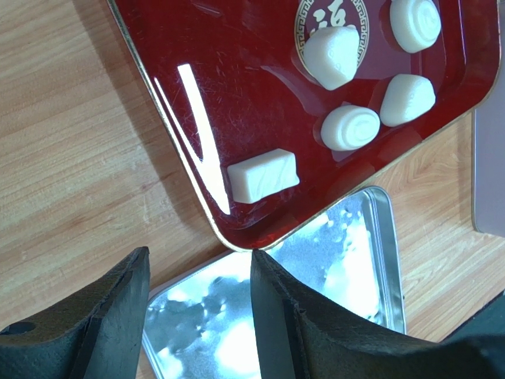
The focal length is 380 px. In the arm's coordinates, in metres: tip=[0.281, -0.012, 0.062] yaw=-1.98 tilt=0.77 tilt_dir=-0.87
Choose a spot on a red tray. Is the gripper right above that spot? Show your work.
Red tray: pixel (244, 105)
Where the gripper would land: (158, 228)
Error right in the picture ≈ 0.047 m
Error up in the picture ≈ 0.064 m
Picture right, in the arm's axes = (cos(yaw), sin(yaw)) = (cos(-1.98), sin(-1.98)) = (-0.398, -0.917)
Picture up, in the arm's axes = (-sin(yaw), cos(yaw)) = (0.917, -0.398)
Move = error right × picture right + error up × picture up = 0.047 × (-0.398, -0.917) + 0.064 × (0.917, -0.398) = (0.040, -0.069) m
Goal = tip + move = (0.281, -0.012) + (0.040, -0.069) = (0.321, -0.081) m
Distance to move = √(0.040² + (-0.069)²) = 0.080 m
Lined up (within 0.02 m)? 0.080 ≥ 0.02, so no
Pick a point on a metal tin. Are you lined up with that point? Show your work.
Metal tin: pixel (339, 253)
Where the gripper would land: (158, 228)
Error right in the picture ≈ 0.130 m
Error up in the picture ≈ -0.030 m
Picture right, in the arm's axes = (cos(yaw), sin(yaw)) = (cos(-1.98), sin(-1.98)) = (-0.398, -0.917)
Picture up, in the arm's axes = (-sin(yaw), cos(yaw)) = (0.917, -0.398)
Move = error right × picture right + error up × picture up = 0.130 × (-0.398, -0.917) + (-0.030) × (0.917, -0.398) = (-0.079, -0.107) m
Goal = tip + move = (0.281, -0.012) + (-0.079, -0.107) = (0.202, -0.119) m
Distance to move = √((-0.079)² + (-0.107)²) = 0.133 m
Lined up (within 0.02 m)? 0.133 ≥ 0.02, so no
